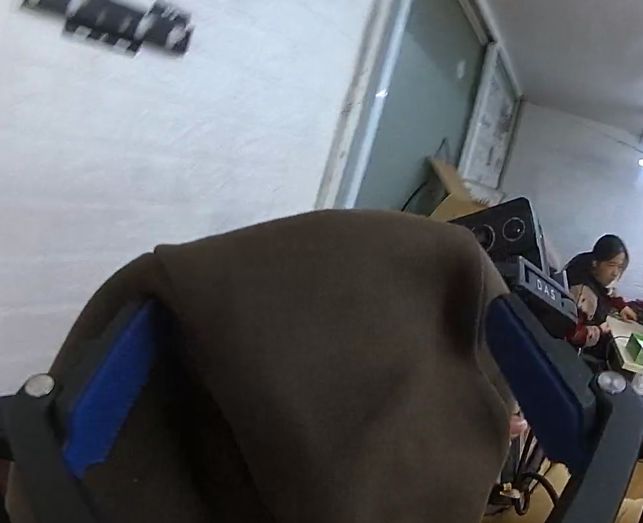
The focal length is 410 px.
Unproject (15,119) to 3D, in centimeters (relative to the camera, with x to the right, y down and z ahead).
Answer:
(-33.0, -13.4, 32.8)

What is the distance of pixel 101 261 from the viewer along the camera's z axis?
1.615 feet

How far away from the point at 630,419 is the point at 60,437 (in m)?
0.105

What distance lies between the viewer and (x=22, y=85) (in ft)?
1.046

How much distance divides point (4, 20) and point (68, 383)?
1.396 ft

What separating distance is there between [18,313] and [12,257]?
72 mm

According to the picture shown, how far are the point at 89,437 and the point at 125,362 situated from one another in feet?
0.069

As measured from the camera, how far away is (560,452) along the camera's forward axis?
68mm

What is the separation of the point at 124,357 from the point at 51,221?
0.430 meters

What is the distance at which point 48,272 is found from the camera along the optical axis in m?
0.423

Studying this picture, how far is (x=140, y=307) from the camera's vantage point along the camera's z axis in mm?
94

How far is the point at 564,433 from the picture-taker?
0.221 feet

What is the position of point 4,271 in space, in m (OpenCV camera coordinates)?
(-0.365, 0.029, 0.372)

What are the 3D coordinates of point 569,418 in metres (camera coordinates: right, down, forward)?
(0.048, 0.033, 0.066)

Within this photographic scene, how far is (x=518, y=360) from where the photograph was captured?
0.294 ft

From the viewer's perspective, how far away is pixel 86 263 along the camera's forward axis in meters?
0.472

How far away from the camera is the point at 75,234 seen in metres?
0.446
